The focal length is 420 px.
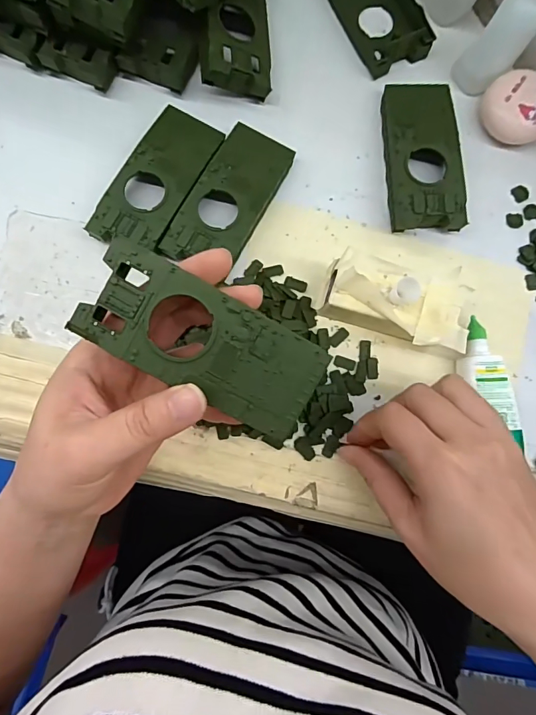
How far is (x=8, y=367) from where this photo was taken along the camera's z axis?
0.847 ft

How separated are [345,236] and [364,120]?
87 mm

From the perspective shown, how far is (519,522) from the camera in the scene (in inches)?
7.90

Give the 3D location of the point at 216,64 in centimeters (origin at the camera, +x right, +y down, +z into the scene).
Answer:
(-3.3, -18.6, 26.5)

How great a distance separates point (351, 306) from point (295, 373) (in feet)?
0.286

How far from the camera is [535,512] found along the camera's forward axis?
0.680 feet

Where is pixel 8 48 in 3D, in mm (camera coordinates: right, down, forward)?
(-175, -209, 274)

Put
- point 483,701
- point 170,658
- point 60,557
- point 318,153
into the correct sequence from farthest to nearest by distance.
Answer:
point 483,701
point 318,153
point 60,557
point 170,658

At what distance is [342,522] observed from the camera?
274mm

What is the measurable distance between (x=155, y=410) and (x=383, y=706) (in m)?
0.178

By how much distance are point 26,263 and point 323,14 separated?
278 millimetres

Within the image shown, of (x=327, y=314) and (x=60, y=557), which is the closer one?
(x=60, y=557)

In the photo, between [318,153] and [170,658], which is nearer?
[170,658]

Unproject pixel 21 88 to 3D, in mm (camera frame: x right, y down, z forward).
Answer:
(-175, -190, 288)

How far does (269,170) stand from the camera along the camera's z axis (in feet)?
0.908

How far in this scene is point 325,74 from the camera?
0.307 meters

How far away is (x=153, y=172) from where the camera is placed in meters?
0.268

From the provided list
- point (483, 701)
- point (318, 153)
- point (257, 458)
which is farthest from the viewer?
point (483, 701)

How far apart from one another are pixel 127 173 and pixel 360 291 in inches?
6.58

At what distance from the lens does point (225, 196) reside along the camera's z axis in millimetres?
272

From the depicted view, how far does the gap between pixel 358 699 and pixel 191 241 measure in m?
0.261

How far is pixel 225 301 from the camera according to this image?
17.5cm

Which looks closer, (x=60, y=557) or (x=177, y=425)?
(x=177, y=425)
